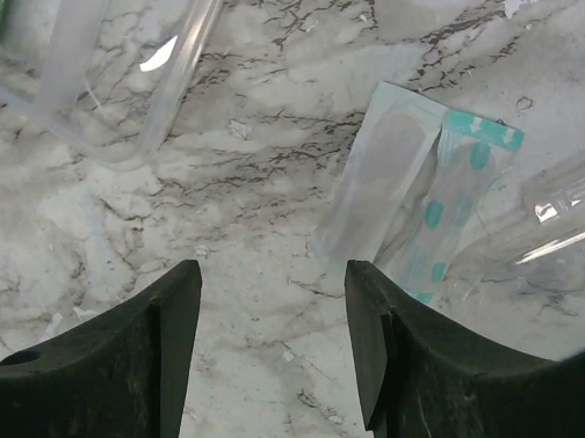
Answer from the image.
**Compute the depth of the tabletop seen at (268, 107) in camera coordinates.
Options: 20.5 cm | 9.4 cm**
20.5 cm

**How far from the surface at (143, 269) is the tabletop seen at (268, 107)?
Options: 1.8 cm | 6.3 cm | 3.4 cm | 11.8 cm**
11.8 cm

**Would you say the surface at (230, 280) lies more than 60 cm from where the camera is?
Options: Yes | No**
No

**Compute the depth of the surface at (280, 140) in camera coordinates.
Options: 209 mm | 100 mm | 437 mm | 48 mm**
209 mm

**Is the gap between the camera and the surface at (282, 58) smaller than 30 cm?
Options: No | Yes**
Yes

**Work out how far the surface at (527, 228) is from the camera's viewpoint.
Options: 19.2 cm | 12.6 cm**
19.2 cm

